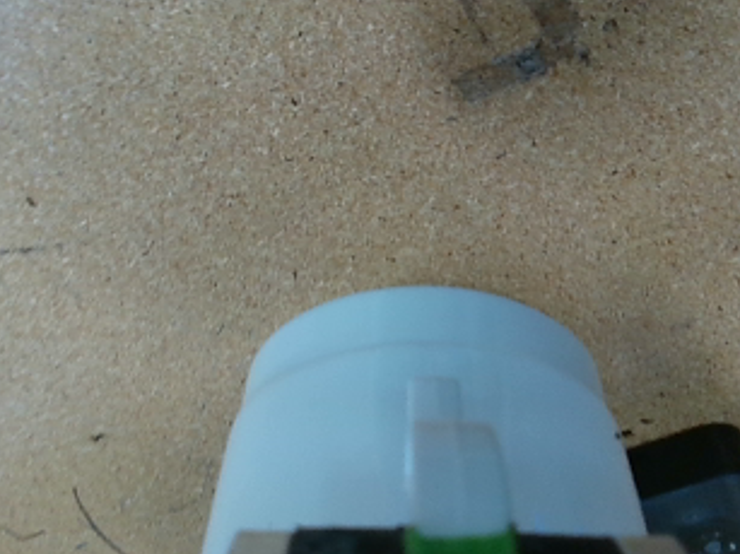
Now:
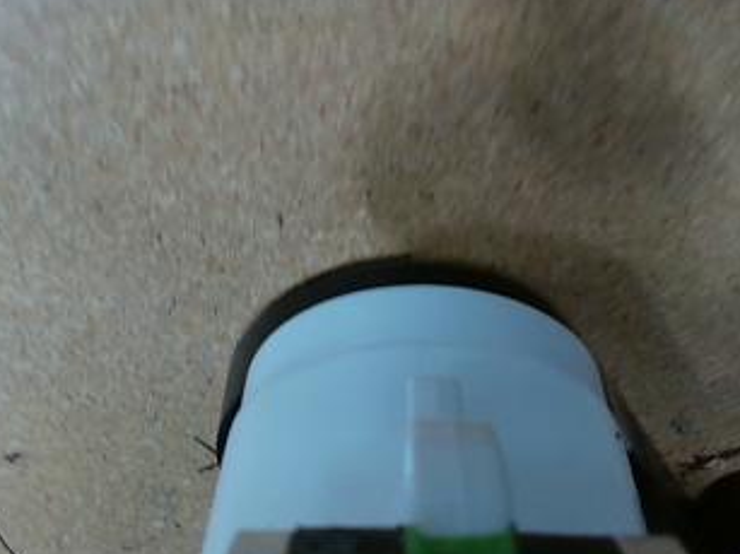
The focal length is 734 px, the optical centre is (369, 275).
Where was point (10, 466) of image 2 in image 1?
[94, 444]
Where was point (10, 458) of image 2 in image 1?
[95, 438]
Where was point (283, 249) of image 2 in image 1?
[296, 292]
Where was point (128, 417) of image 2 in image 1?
[184, 407]
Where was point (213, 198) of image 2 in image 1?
[252, 260]
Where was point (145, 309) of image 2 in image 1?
[202, 331]
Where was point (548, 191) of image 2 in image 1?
[469, 256]
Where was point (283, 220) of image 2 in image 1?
[297, 274]
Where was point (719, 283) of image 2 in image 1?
[590, 315]
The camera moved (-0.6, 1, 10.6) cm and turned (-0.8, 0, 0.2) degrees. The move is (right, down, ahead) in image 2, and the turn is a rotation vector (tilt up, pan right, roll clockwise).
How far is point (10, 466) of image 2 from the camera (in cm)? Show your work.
Same point in image 1: (94, 444)
Lens distortion: small
Without the rotation = (94, 444) rotated by (0.8, 0, -0.2) degrees = (95, 434)
Disparity in x = 95 − 10 = 85 px
Pixels from centre = 95 − 369 = -274 px
Depth = (focal length × move right − pixels from centre × move ahead) / disparity = (734 × (-0.6) − (-274) × 10.6) / 85 = (-440.4 − (-2904.4)) / 85 = 2464 / 85 = 29.0 cm
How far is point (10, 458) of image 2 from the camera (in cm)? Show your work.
Same point in image 1: (95, 438)
Lens distortion: small
Without the rotation = (95, 438) rotated by (0.8, 0, -0.2) degrees = (96, 428)
Disparity in x = 96 − 10 = 86 px
Pixels from centre = 96 − 369 = -273 px
Depth = (focal length × move right − pixels from centre × move ahead) / disparity = (734 × (-0.6) − (-273) × 10.6) / 86 = (-440.4 − (-2893.8)) / 86 = 2453.4 / 86 = 28.5 cm
